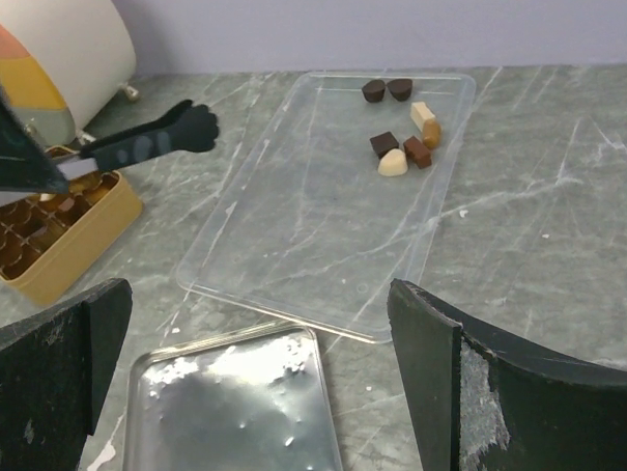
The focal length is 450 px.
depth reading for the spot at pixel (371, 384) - 15.0 inches
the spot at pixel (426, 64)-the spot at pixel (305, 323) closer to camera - the spot at pixel (305, 323)
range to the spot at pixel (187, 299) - 18.6 inches
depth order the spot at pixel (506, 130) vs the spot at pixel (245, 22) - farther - the spot at pixel (245, 22)
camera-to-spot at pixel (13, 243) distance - 20.3 inches
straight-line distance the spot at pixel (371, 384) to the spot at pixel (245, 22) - 21.5 inches
